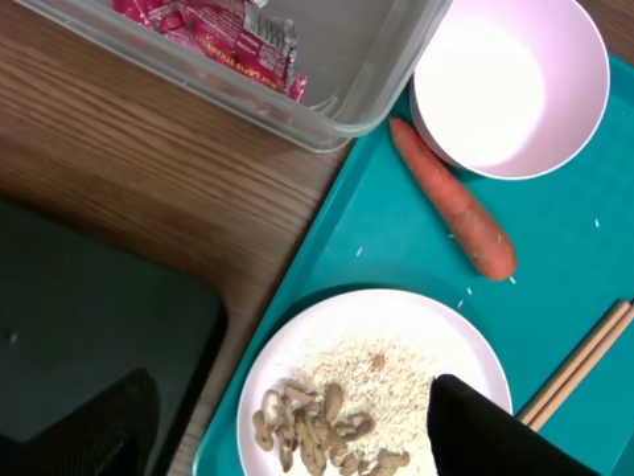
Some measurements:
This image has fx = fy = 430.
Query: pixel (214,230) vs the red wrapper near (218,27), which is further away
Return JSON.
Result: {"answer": "pixel (214,230)"}
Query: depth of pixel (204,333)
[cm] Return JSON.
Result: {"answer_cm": 29}
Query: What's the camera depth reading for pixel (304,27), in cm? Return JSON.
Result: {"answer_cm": 29}
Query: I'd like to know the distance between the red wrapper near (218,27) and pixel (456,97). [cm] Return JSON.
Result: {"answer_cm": 16}
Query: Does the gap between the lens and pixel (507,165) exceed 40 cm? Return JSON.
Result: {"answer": false}
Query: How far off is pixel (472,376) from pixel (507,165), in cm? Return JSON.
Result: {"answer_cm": 15}
